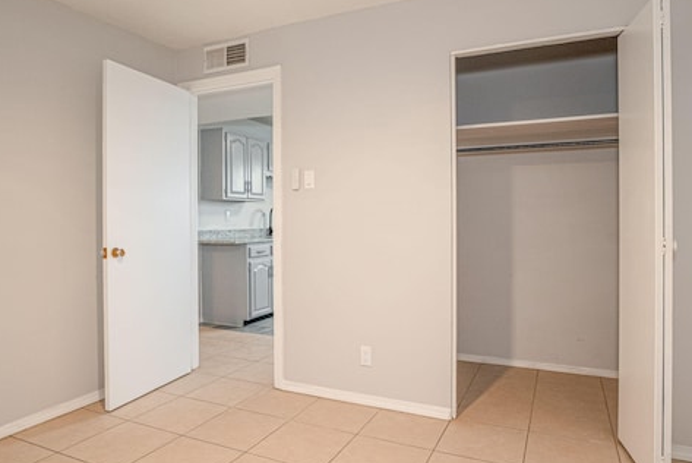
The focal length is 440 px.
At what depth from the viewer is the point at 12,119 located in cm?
244

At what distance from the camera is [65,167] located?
2.72 metres

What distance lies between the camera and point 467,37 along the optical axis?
2.53 meters

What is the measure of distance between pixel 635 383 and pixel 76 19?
3.74 m

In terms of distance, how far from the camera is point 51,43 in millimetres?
2621

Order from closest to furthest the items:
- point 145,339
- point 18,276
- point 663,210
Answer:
point 663,210, point 18,276, point 145,339

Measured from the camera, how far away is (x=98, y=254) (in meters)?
2.96

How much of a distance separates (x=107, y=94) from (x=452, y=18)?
211 centimetres

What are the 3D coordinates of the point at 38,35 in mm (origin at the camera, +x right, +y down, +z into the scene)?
(-1802, -1147, 2548)

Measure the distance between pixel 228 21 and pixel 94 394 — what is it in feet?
8.62

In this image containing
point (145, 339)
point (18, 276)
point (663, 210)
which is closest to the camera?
point (663, 210)

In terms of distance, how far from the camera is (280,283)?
3047mm

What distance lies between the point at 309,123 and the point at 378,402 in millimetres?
1848

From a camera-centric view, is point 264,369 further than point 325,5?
Yes

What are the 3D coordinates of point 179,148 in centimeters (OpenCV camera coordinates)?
(-124, -61, 325)

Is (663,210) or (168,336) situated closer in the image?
(663,210)

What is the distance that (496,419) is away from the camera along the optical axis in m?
2.63

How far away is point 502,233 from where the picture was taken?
139 inches

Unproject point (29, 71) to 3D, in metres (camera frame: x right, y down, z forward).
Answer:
(-1.82, -0.93, 2.51)

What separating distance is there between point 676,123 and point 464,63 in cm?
152

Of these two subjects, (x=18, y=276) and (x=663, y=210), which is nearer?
(x=663, y=210)

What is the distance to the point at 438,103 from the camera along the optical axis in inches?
102

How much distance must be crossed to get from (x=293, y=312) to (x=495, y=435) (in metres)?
1.43
